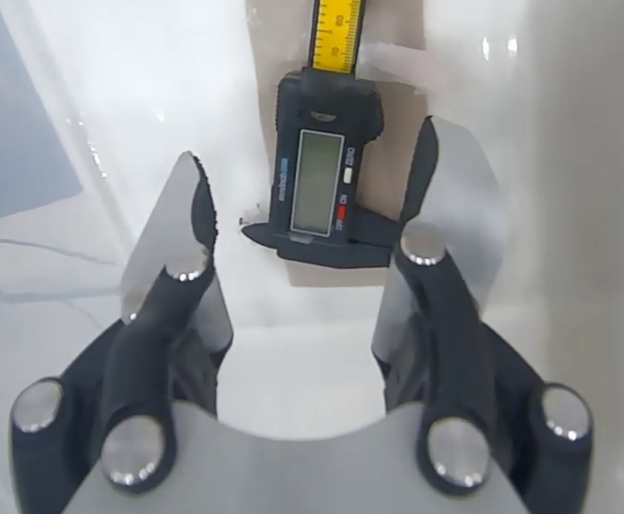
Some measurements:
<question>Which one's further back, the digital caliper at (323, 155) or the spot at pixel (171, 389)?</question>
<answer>digital caliper at (323, 155)</answer>
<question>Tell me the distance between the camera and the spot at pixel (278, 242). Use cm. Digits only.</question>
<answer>15.6</answer>
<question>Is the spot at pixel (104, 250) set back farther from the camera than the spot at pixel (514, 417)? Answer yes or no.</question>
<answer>Yes.</answer>
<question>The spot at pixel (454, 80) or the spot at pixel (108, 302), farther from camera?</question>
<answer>spot at pixel (108, 302)</answer>
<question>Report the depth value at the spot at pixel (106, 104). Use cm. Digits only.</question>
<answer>15.7</answer>
